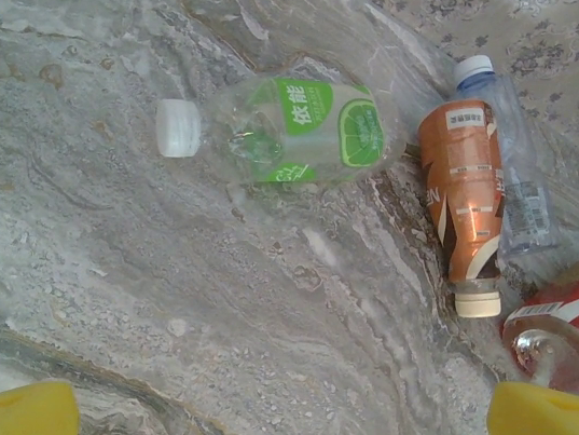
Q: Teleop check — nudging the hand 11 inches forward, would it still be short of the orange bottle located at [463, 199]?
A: no
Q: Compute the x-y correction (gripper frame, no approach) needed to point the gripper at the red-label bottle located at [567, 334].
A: right by 20.9 centimeters and down by 11.6 centimeters
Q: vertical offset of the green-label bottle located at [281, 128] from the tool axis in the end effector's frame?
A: up by 2.8 centimeters
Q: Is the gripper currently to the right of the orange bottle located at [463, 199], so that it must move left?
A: no
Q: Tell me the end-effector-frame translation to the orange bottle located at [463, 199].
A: right by 13.5 centimeters, down by 3.1 centimeters and forward by 23.1 centimeters
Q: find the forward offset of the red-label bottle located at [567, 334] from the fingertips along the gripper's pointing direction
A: roughly 18.2 centimeters
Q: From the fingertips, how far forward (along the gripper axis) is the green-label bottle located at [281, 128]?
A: roughly 18.0 centimeters
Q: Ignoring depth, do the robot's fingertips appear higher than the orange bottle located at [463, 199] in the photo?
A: no
